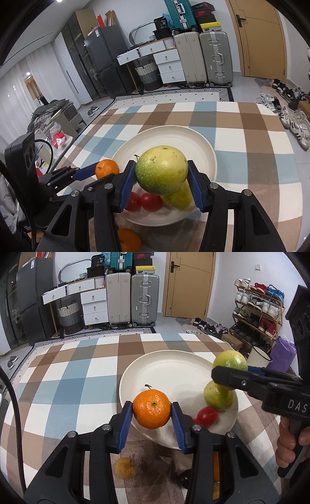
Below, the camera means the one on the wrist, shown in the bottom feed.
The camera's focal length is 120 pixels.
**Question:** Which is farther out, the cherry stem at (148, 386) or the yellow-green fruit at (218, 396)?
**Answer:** cherry stem

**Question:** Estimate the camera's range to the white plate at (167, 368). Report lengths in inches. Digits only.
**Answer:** 10.1

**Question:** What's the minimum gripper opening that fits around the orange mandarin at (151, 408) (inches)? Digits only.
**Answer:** 1.6

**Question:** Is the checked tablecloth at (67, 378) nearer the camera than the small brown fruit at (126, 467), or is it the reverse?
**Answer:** small brown fruit

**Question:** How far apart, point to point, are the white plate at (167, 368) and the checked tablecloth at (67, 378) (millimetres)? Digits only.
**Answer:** 225

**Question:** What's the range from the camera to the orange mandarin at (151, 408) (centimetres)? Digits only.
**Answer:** 10.7

